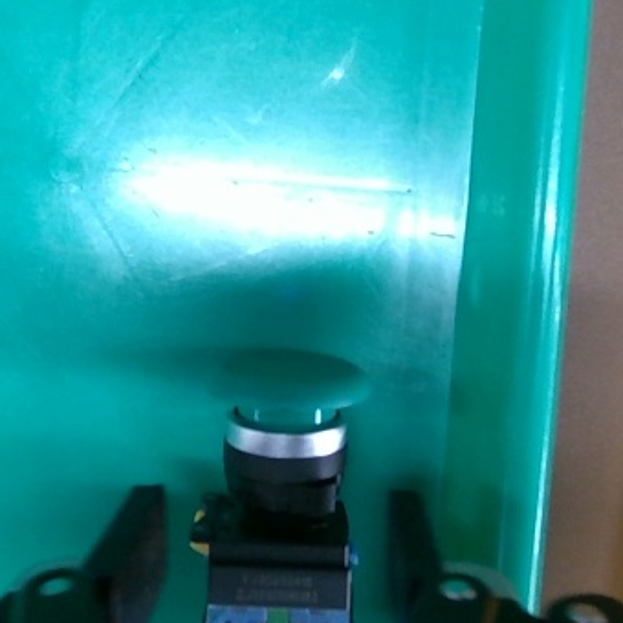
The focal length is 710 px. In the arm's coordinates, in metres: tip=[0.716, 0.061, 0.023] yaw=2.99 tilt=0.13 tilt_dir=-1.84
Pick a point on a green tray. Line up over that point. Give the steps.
Green tray: at (109, 110)
Spot straight below the gripper: (280, 528)
Gap right in the image ≈ -0.045 m
Gap up in the image ≈ 0.102 m
Image right, in the arm's axes = (cos(yaw), sin(yaw)) = (cos(2.99), sin(2.99)) = (-0.989, 0.151)
Image up, in the arm's axes = (-sin(yaw), cos(yaw)) = (-0.151, -0.989)
Move = gap right × image right + gap up × image up = -0.045 × (-0.989, 0.151) + 0.102 × (-0.151, -0.989) = (0.029, -0.108) m
Goal = tip + move = (0.716, 0.061) + (0.029, -0.108) = (0.745, -0.047) m
Distance to move = √(0.029² + (-0.108)²) = 0.112 m
Already lined up (within 0.02 m)? 0.112 ≥ 0.02, so no
